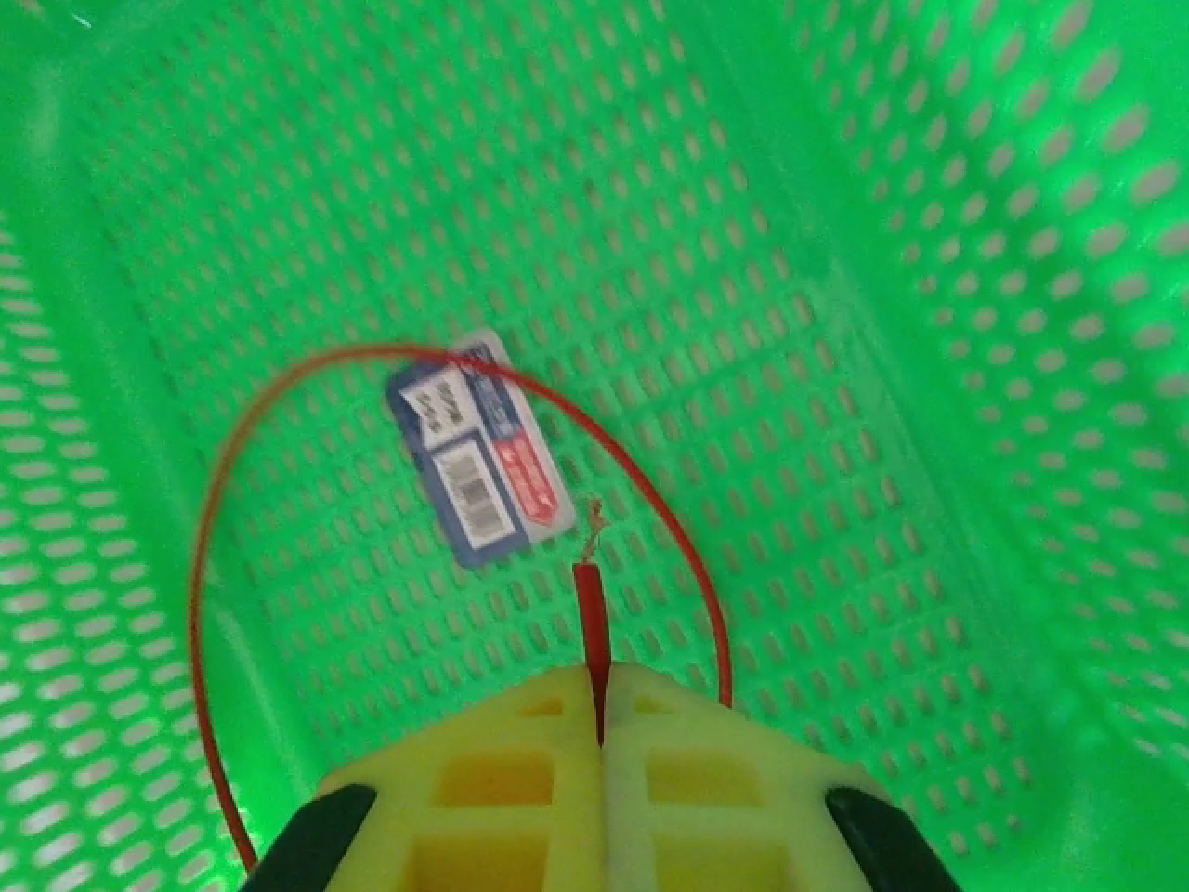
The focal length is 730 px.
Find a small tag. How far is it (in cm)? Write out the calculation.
Pixel: (469, 426)
Edges: (441, 365), (521, 547)
Apparent size = √((521 - 441)² + (547 - 365)²) = 199 px
True size ≈ 5.1 cm
Depth = focal length × true size / apparent size = 730 × 5.1 / 199 = 18.7 cm
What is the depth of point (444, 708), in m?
0.193
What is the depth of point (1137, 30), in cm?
8.0
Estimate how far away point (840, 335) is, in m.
0.166
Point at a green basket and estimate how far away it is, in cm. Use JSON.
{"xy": [848, 255], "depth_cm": 16.0}
